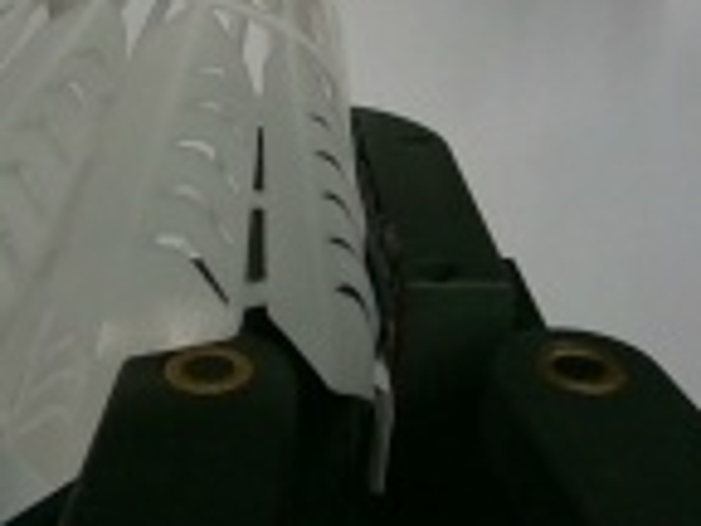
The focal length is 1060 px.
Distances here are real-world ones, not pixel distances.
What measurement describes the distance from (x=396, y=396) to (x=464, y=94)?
236 millimetres

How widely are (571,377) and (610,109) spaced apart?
245mm

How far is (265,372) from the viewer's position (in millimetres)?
75

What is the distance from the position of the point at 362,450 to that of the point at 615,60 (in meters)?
0.253

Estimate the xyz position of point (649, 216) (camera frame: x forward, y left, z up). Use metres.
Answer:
(0.306, -0.083, 0.014)

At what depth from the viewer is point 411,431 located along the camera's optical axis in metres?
0.082

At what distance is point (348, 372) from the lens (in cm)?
8.2

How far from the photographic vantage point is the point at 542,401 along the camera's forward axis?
73 millimetres

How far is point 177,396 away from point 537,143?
24.8 cm

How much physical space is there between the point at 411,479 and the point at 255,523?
0.024 m

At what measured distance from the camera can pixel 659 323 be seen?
30.2 centimetres

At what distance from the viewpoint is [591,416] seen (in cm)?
7.2

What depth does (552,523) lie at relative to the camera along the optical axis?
0.217 ft

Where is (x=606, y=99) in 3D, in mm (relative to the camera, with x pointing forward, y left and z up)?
(311, -73, 47)

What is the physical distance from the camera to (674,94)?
31.3cm

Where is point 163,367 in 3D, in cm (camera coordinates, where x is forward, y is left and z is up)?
(7.5, 1.3, -0.7)

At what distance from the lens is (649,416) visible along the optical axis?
0.072m
